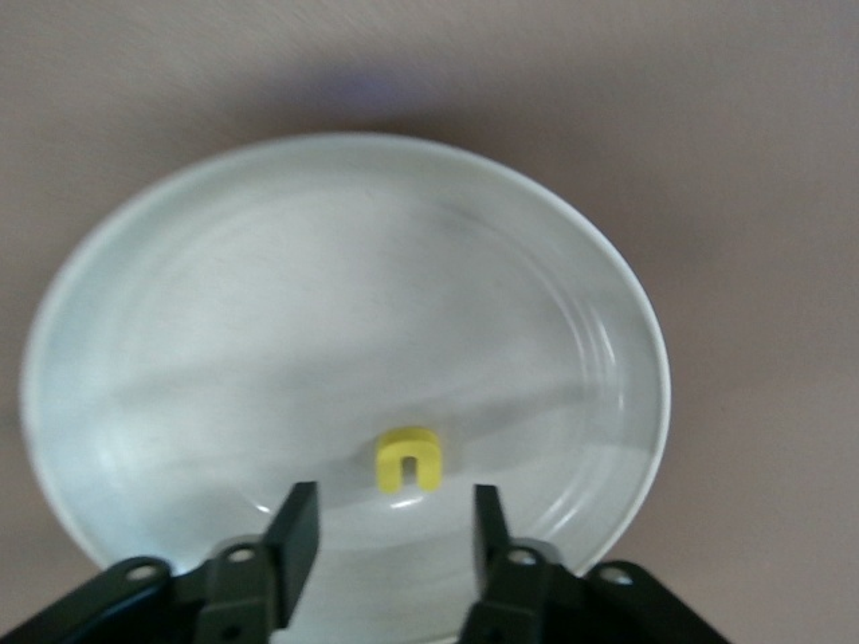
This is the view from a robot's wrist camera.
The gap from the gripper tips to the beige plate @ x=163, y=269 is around 10.2 cm.
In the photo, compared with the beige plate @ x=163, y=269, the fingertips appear lower.
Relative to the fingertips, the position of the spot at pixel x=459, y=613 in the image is lower.
